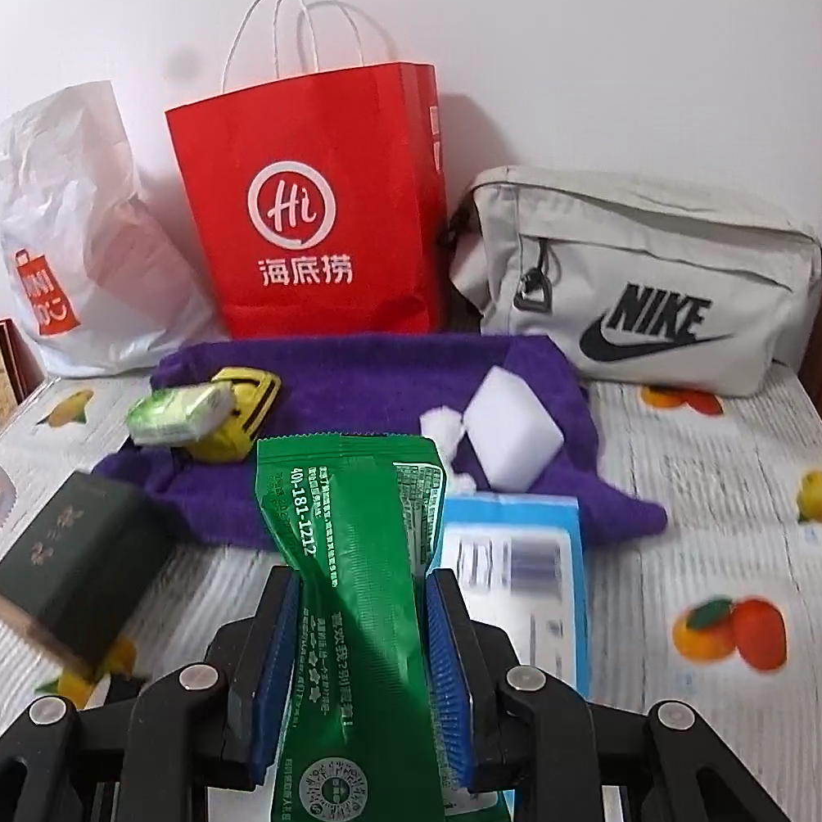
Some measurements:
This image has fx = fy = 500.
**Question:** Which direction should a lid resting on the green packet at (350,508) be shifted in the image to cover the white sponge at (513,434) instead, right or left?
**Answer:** right

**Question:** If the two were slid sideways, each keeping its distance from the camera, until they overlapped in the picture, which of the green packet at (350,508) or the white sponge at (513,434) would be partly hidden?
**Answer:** the white sponge

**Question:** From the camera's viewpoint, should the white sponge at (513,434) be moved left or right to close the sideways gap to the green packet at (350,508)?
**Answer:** left

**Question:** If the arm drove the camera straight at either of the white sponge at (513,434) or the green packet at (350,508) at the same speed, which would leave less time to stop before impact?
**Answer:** the green packet

